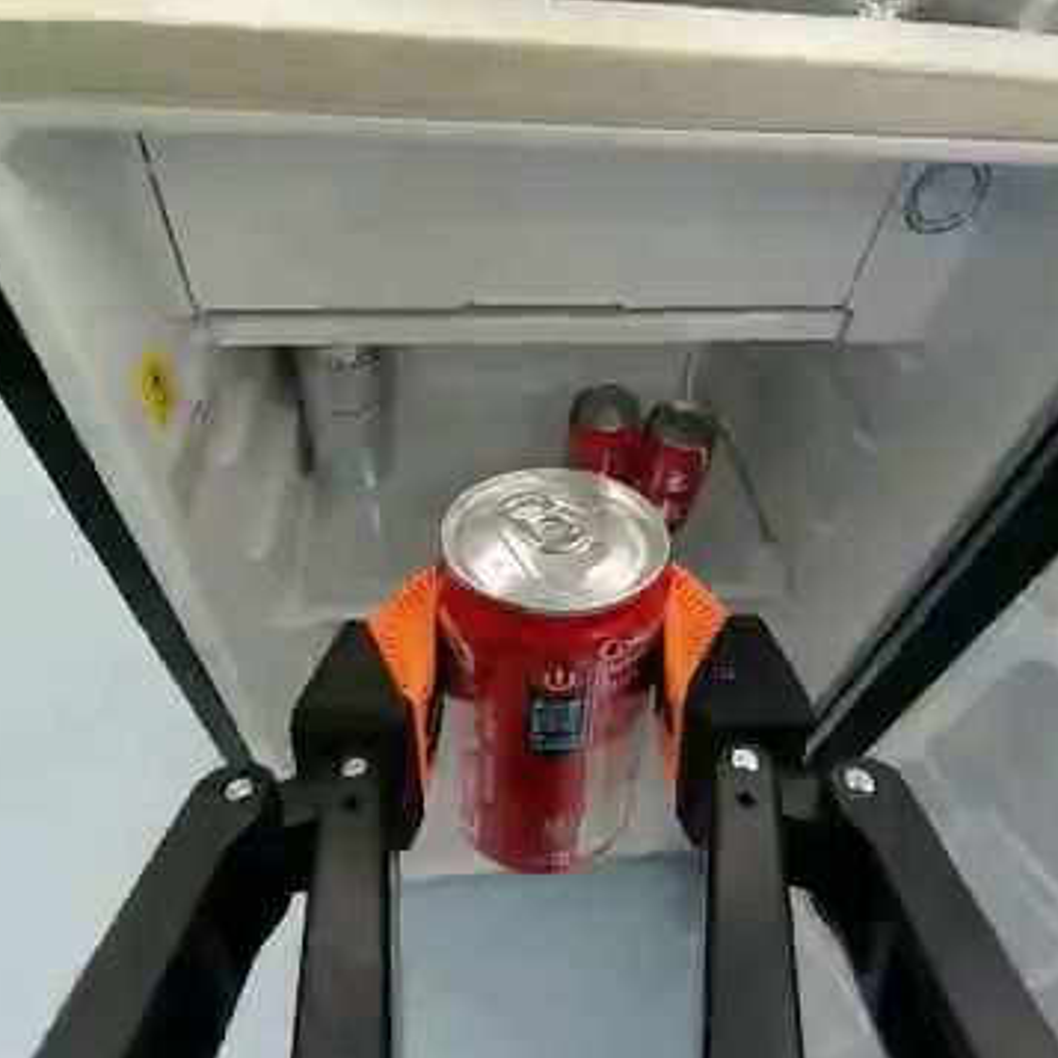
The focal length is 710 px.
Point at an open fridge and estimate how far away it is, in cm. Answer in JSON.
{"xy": [523, 69], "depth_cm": 19.5}
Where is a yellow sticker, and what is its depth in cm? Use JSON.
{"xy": [158, 386], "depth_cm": 29.9}
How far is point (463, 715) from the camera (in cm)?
17.2
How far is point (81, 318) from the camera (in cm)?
23.8
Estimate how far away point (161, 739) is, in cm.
80.6
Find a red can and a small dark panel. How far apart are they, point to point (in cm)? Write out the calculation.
Red can: pixel (517, 798), depth ~ 17.9 cm
Small dark panel: pixel (558, 709), depth ~ 16.0 cm
Offset in the image plane ~ 3.0 cm
Depth offset = 17.9 - 16.0 = 1.9 cm
Total distance = sqrt(offset in the image plane**2 + depth offset**2) = sqrt(3.0**2 + 1.9**2) = 3.6 cm
